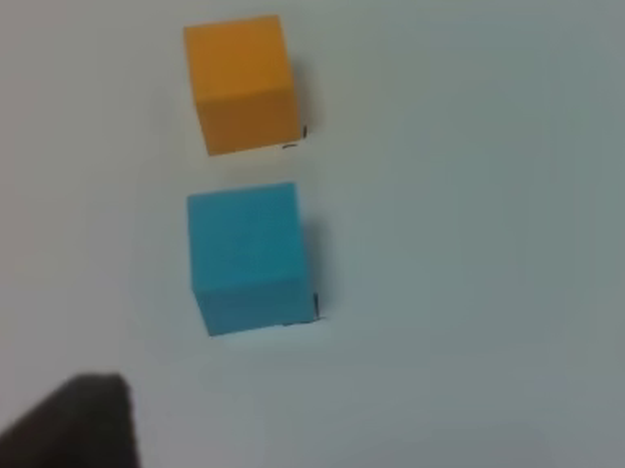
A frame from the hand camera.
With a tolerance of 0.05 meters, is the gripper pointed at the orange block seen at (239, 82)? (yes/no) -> no
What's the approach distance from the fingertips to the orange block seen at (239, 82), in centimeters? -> Estimated 28.6 centimeters.
